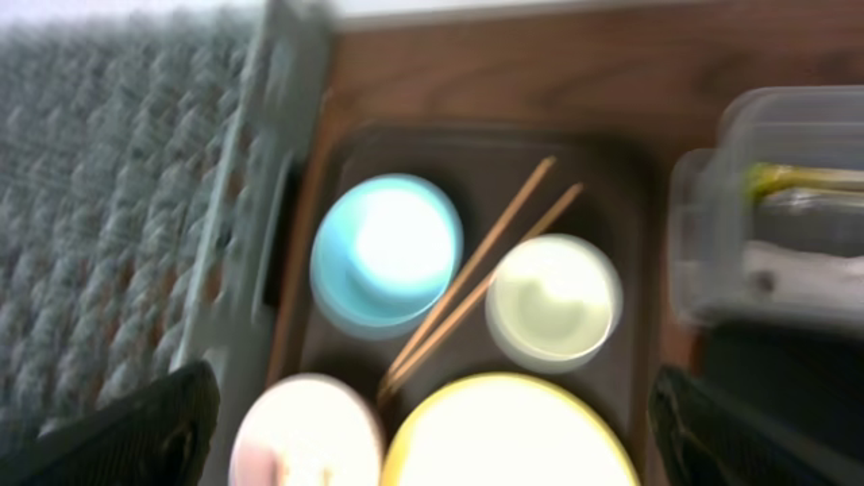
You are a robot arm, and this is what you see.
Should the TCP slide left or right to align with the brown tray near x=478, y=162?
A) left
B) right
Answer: B)
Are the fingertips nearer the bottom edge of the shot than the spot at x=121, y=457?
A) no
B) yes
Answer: A)
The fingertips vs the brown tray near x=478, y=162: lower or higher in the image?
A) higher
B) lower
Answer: B)
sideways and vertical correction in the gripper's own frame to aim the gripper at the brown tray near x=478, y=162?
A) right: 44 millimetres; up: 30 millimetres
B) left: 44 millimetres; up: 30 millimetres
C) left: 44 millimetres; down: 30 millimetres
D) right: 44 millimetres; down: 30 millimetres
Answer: D)
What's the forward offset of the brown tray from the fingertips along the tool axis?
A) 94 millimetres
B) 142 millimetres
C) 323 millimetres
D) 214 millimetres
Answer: C)
